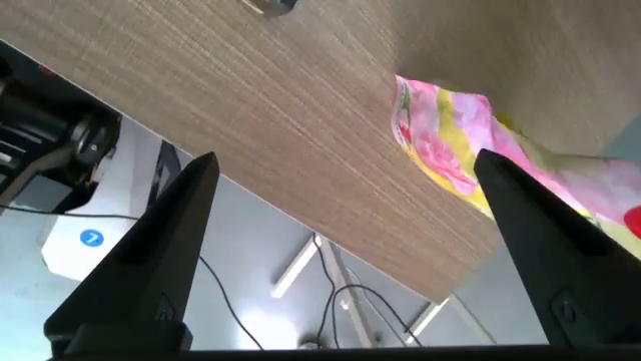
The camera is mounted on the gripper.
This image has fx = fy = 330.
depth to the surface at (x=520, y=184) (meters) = 0.10
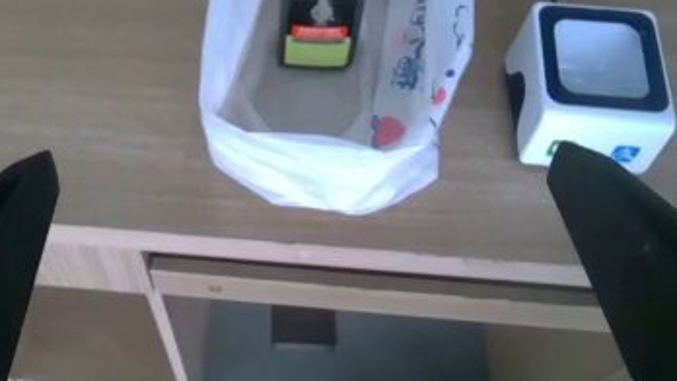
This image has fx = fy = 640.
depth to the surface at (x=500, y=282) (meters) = 0.54
